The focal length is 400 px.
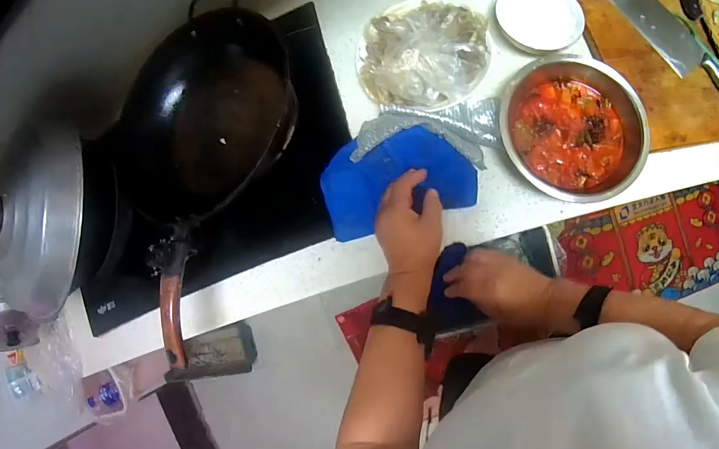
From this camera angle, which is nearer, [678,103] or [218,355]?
[678,103]

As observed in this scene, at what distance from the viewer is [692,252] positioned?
1097mm

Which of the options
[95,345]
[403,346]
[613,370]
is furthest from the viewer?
[95,345]

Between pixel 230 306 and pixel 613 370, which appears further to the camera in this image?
pixel 230 306

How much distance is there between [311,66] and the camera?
972 millimetres

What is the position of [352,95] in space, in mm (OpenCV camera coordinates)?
(-18, -213, 634)

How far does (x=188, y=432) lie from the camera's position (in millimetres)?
1673

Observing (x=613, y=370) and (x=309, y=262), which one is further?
(x=309, y=262)

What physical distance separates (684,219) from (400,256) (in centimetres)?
130.4

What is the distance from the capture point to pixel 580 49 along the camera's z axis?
55.0 centimetres

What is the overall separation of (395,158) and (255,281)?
0.315m

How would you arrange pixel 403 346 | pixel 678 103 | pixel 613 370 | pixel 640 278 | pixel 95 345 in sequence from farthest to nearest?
pixel 640 278 > pixel 95 345 > pixel 678 103 > pixel 403 346 > pixel 613 370

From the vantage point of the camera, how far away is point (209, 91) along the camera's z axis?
636 mm

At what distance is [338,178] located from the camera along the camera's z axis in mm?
618

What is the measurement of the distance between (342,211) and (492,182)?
23.0 centimetres

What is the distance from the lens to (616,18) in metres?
0.497

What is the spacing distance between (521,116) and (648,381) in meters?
0.436

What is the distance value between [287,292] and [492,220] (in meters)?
0.348

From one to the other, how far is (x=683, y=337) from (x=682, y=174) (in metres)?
0.367

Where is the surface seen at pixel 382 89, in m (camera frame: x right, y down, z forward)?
(0.027, -0.201, 0.566)

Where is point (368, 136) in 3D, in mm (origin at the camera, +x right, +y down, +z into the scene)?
(10, -129, 575)

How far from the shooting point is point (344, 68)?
0.643 meters

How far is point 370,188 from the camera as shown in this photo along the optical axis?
23.75 inches
